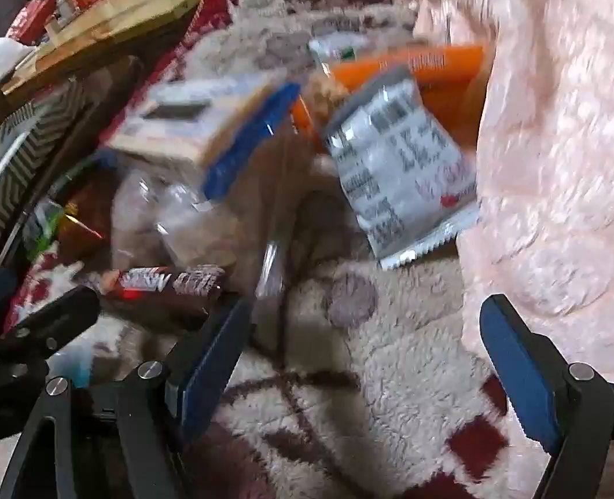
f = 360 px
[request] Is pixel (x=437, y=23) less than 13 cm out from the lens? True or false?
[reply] False.
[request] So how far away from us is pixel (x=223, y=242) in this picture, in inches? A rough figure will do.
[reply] Around 6 in.
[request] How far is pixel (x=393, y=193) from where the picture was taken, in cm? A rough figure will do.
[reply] Around 15 cm.
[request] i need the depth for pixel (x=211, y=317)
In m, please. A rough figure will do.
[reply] Around 0.10 m.
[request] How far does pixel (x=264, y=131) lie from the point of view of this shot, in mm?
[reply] Around 139 mm.
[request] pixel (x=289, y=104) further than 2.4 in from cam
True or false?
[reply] True.
